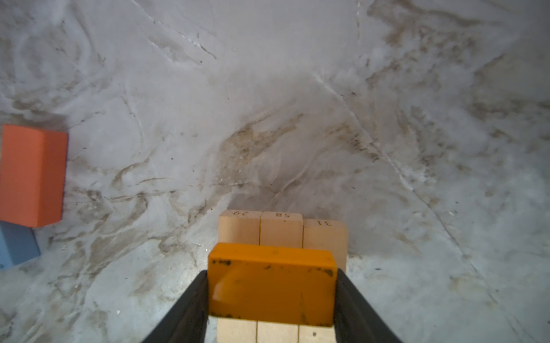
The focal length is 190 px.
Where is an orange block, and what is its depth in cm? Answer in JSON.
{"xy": [44, 175], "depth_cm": 12.4}
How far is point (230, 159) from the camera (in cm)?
12.5
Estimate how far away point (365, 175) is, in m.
0.12
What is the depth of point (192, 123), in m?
0.13
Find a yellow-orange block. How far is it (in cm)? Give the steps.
Position in the image: (268, 283)
Endpoints: (208, 279), (335, 289)
Span in the image = √((335 - 208)² + (289 - 279)²) = 127 px
True span ≈ 5.5 cm
Depth = focal length × true span / span in the image = 190 × 5.5 / 127 = 8.2 cm
